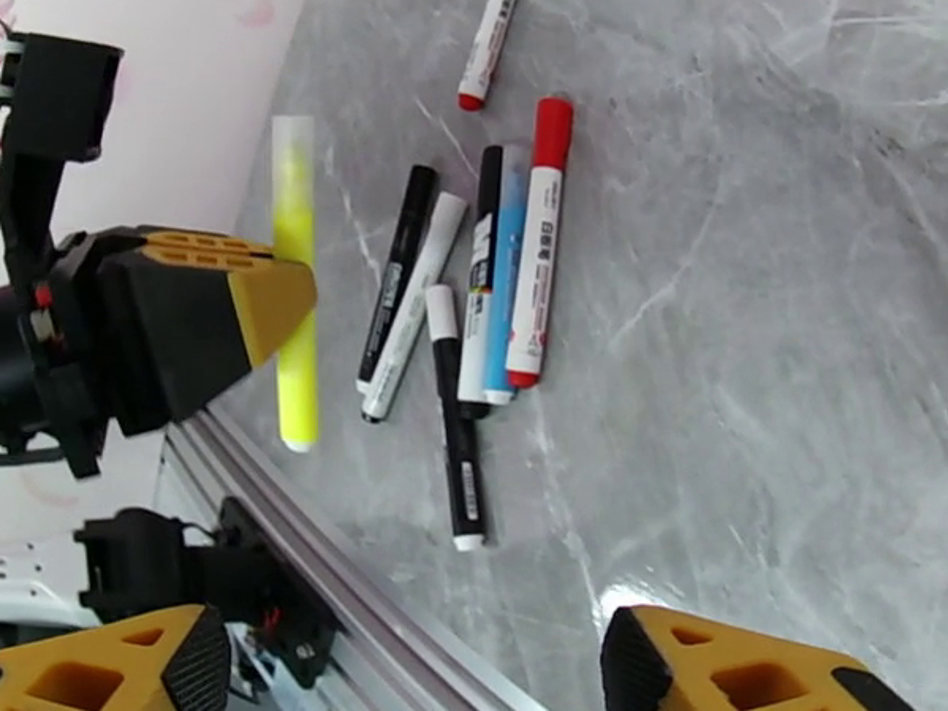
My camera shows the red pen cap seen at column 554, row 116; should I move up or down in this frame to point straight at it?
up
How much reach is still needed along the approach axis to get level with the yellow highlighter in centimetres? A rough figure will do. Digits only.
18
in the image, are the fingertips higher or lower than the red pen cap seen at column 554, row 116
lower
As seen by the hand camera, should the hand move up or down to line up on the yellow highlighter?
up
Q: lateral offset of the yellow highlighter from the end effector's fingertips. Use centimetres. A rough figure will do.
left 4
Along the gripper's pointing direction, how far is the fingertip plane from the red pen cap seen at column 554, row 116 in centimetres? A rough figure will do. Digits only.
27
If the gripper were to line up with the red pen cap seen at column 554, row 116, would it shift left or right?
right
